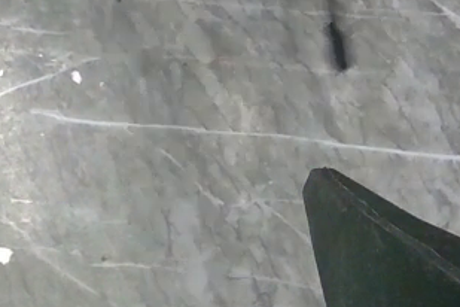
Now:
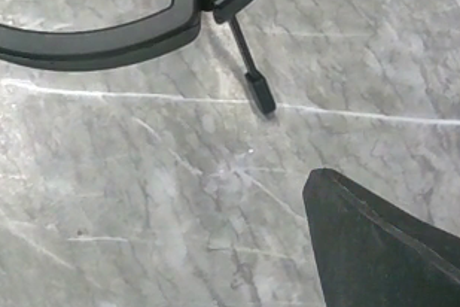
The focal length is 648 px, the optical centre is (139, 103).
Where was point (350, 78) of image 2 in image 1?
[368, 114]
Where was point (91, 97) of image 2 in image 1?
[117, 128]
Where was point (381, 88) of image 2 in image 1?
[398, 124]
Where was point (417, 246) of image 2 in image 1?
on the gripper
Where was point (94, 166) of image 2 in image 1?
[119, 194]
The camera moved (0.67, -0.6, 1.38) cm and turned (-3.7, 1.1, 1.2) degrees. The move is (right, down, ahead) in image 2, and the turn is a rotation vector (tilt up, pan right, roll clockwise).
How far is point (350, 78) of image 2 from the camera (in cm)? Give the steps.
In image 1: (368, 114)
Lens distortion: small
Corrected for the turn = (368, 114) rotated by (3.7, -1.1, -1.2) degrees = (354, 68)
Shift in y = 68 - 78 = -10 px
Pixels from centre = 68 - 103 = -35 px
Depth = (focal length × move down - pixels from centre × move ahead) / shift = (648 × (-0.6) - (-35) × 1.38) / (-10) = (-388.8 - (-48.3)) / (-10) = -340.5 / (-10) = 34.0 cm
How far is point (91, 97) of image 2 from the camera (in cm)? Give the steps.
In image 1: (117, 128)
Lens distortion: small
Corrected for the turn = (117, 128) rotated by (3.7, -1.1, -1.2) degrees = (105, 87)
Shift in x = 105 - 91 = 14 px
Pixels from centre = 105 - 139 = -34 px
Depth = (focal length × move right - pixels from centre × move ahead) / shift = (648 × 0.67 - (-34) × 1.38) / 14 = (434.16 - (-46.92)) / 14 = 481.08 / 14 = 34.4 cm
